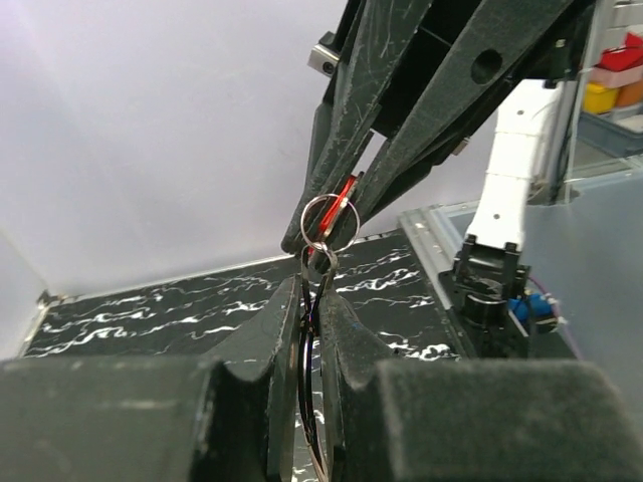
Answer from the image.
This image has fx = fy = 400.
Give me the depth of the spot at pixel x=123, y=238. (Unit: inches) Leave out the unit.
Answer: 29.7
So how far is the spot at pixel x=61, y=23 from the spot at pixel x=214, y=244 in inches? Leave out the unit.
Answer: 16.5
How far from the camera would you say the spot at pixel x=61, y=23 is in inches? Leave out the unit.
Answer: 20.8
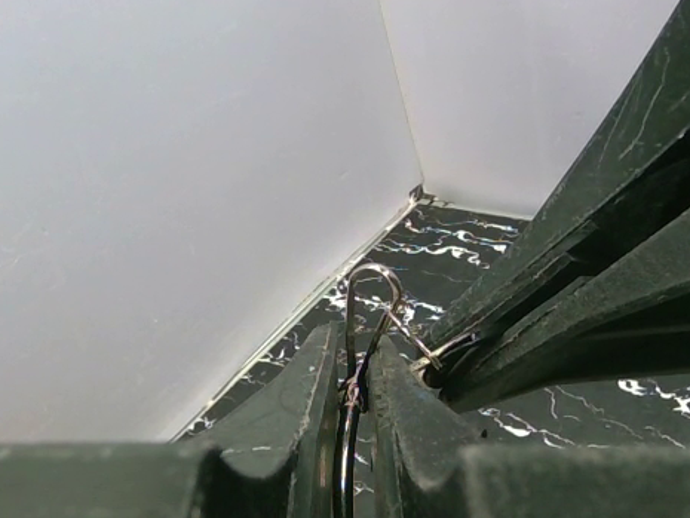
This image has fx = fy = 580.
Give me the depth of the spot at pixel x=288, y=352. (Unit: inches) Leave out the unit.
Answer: 31.1
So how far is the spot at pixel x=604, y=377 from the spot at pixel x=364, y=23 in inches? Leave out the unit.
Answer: 32.5
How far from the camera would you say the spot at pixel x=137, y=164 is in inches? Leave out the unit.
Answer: 26.5
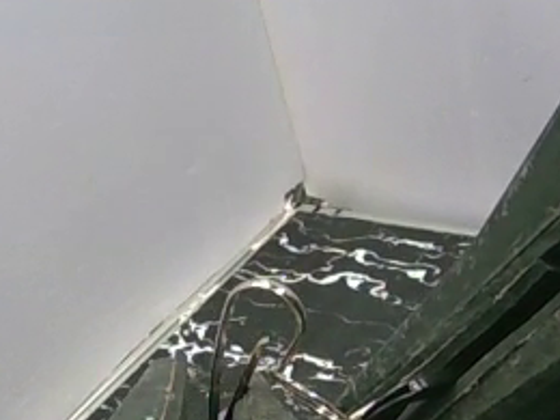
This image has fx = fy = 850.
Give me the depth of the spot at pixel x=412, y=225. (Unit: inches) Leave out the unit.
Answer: 36.3
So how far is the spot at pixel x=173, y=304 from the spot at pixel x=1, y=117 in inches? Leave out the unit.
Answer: 11.2
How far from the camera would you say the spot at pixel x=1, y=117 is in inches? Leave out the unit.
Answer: 28.6
